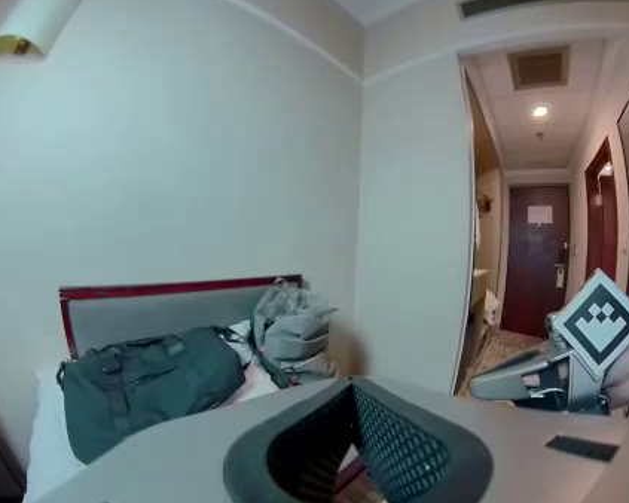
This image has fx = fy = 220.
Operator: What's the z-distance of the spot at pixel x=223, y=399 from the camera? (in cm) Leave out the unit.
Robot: 47.1
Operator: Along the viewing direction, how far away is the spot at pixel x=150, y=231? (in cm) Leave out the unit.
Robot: 66.5
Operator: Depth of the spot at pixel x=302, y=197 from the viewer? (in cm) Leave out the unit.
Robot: 106.9
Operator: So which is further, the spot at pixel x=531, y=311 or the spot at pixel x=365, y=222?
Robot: spot at pixel x=531, y=311
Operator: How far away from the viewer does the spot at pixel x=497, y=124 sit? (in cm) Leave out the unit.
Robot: 147.6
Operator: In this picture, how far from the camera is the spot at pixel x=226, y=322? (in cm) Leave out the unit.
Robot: 79.0
